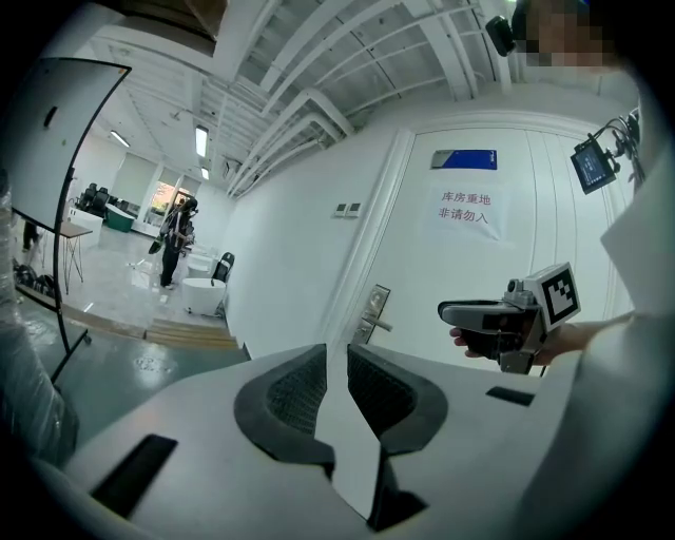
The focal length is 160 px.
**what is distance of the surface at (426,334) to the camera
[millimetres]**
479 mm

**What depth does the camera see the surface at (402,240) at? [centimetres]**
62.9 cm

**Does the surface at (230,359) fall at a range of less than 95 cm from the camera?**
No

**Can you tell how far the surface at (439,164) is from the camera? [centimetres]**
57.5 cm

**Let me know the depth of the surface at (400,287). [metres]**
0.589 m

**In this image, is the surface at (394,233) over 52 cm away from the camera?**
Yes

